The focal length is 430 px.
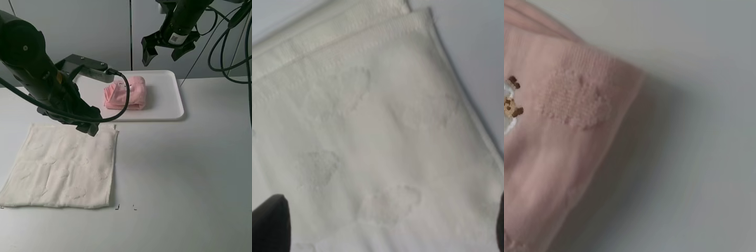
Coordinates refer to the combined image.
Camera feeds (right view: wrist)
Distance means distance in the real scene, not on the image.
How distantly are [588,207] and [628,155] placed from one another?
42mm

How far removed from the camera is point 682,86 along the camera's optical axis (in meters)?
0.28

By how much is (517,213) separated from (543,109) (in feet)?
0.18

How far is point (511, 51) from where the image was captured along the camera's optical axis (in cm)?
23.4

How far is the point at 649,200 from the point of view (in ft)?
0.90

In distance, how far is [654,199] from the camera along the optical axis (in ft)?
0.90

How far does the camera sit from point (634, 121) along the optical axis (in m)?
0.28

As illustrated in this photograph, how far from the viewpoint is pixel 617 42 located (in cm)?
28.4

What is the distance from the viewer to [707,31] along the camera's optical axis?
0.28m

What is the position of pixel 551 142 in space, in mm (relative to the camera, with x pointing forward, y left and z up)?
(230, 42, -9)

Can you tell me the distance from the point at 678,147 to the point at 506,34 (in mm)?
125

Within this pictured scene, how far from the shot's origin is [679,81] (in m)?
0.28

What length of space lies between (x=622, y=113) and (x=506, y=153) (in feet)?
0.23

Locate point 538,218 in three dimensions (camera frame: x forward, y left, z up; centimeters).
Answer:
(23.2, 4.9, -5.0)
